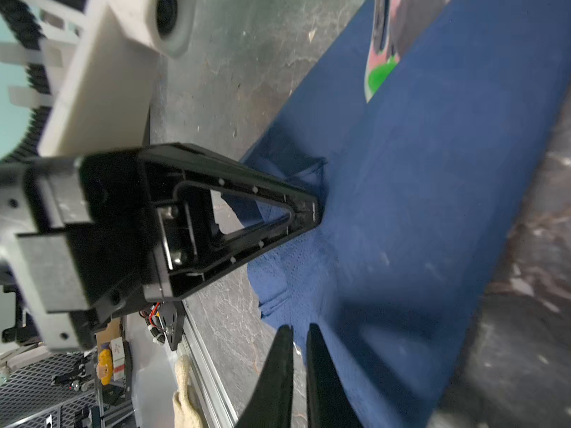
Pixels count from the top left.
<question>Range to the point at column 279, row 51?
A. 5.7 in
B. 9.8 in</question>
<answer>A. 5.7 in</answer>
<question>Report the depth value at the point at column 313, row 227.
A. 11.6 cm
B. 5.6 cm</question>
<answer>A. 11.6 cm</answer>
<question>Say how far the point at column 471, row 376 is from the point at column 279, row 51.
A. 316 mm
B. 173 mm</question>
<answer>B. 173 mm</answer>
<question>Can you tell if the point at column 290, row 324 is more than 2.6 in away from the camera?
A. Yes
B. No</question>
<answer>A. Yes</answer>
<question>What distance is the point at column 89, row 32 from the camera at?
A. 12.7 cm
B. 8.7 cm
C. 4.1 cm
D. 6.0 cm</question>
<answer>B. 8.7 cm</answer>
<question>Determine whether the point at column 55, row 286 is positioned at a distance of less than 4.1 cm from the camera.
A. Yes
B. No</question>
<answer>B. No</answer>
